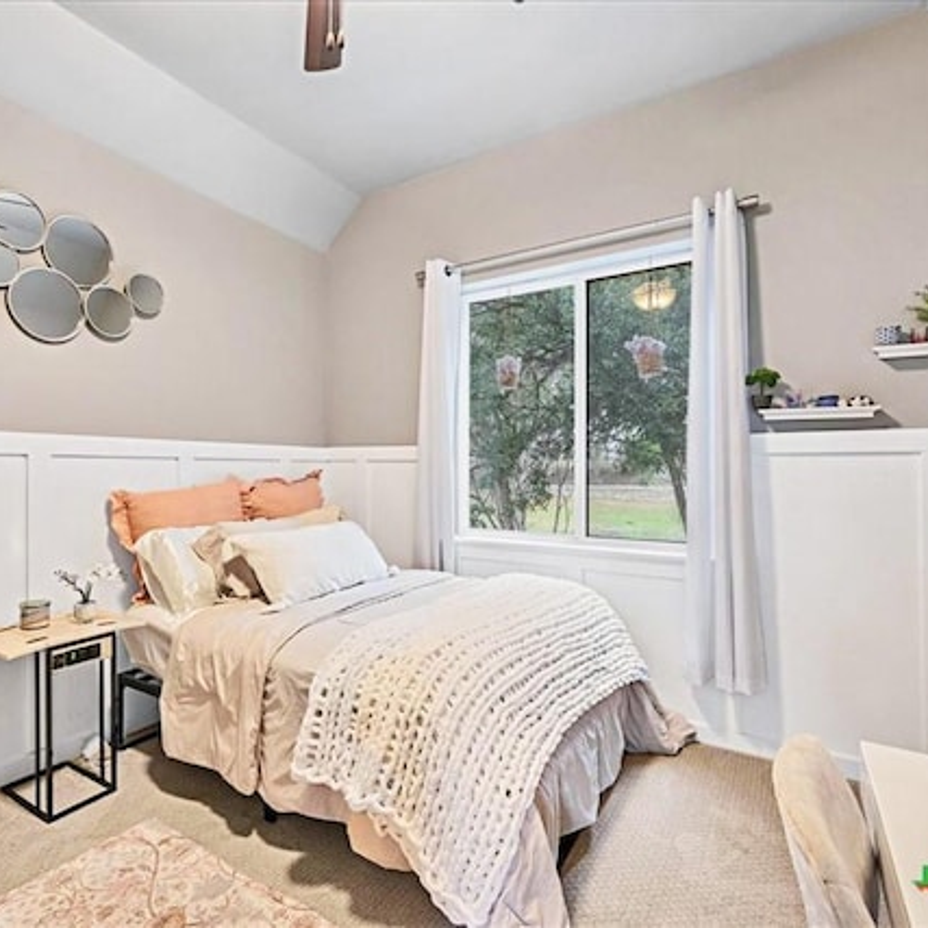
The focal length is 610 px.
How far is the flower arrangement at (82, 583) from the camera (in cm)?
249.0
